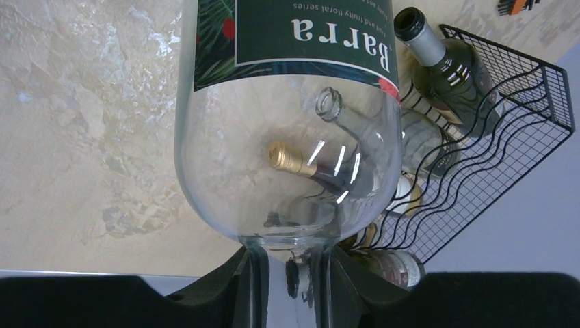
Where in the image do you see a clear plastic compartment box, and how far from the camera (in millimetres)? I can't find the clear plastic compartment box in this picture.
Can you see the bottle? yes
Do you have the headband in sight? no
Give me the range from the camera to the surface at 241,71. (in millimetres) about 86 millimeters
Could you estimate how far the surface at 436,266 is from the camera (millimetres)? about 603 millimeters
